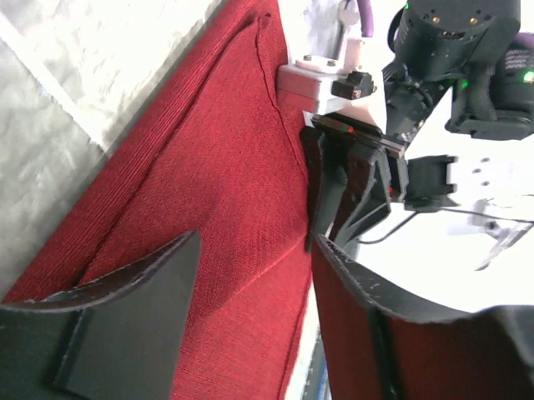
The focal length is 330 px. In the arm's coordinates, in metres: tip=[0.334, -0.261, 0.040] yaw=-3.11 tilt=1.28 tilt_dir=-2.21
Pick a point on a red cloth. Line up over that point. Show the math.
Red cloth: pixel (210, 162)
Spot straight below the gripper: (204, 236)
Gap right in the image ≈ 0.002 m
Gap up in the image ≈ 0.036 m
Image right, in the arm's axes = (cos(yaw), sin(yaw)) = (cos(-3.11), sin(-3.11)) = (-1.000, -0.032)
Image up, in the arm's axes = (-sin(yaw), cos(yaw)) = (0.032, -1.000)
Move = gap right × image right + gap up × image up = 0.002 × (-1.000, -0.032) + 0.036 × (0.032, -1.000) = (-0.001, -0.036) m
New position = tip + move = (0.334, -0.261) + (-0.001, -0.036) = (0.333, -0.297) m
Distance to move = √((-0.001)² + (-0.036)²) = 0.036 m
Already lined up (within 0.02 m)? 0.036 ≥ 0.02, so no
